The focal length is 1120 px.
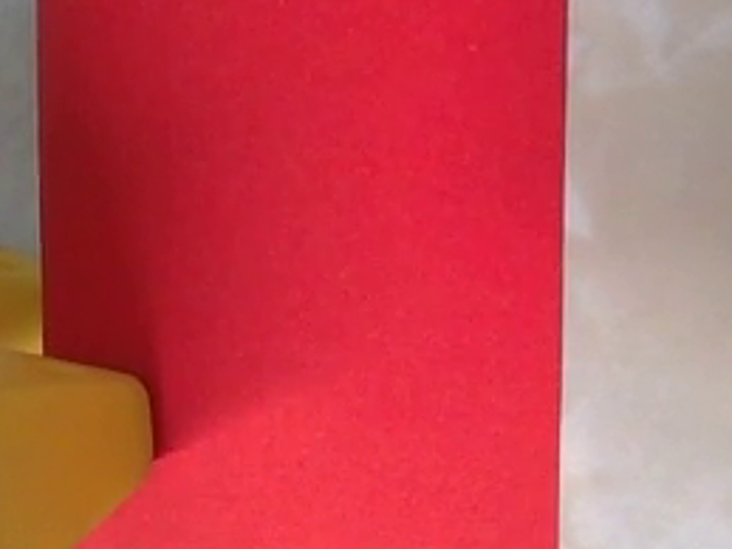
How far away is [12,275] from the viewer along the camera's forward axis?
21.1cm

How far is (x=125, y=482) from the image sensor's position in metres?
0.171

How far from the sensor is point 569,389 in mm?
147

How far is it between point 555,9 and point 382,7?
1.00 inches

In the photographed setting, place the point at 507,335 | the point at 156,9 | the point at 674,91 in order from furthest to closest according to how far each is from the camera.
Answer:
1. the point at 156,9
2. the point at 507,335
3. the point at 674,91

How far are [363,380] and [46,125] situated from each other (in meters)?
0.067

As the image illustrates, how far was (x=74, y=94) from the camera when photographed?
0.181 metres

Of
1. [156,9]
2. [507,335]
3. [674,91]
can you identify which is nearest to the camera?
[674,91]

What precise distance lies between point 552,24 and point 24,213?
135mm

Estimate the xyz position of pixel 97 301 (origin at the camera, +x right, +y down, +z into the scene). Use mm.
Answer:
(-41, 4, 184)

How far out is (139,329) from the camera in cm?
18.1

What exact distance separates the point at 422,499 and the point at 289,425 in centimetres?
2.3

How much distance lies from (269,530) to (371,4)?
0.261 ft

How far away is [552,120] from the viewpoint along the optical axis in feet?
0.469

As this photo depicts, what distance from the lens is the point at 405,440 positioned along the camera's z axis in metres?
0.161

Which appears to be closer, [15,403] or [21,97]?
[15,403]

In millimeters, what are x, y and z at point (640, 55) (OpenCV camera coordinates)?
(34, -27, 133)

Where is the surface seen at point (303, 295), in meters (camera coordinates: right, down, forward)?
(-0.008, 0.003, 0.165)

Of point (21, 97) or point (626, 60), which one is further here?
point (21, 97)

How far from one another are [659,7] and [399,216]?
4.7 cm

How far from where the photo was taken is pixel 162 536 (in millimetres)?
185

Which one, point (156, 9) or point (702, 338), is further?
point (156, 9)

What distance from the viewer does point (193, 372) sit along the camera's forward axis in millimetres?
177
